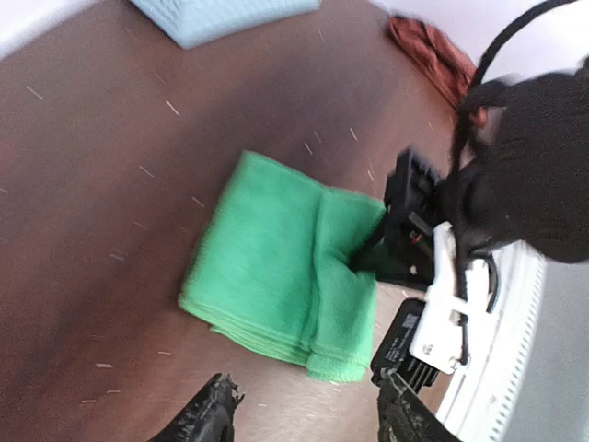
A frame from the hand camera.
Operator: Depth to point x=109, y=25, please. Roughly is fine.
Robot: 30 centimetres
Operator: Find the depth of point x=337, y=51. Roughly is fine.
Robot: 41 centimetres
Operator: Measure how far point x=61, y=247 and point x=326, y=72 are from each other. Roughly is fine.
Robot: 37 centimetres
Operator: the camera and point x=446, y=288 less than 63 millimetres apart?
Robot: no
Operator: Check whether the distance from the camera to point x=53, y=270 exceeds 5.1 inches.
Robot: yes
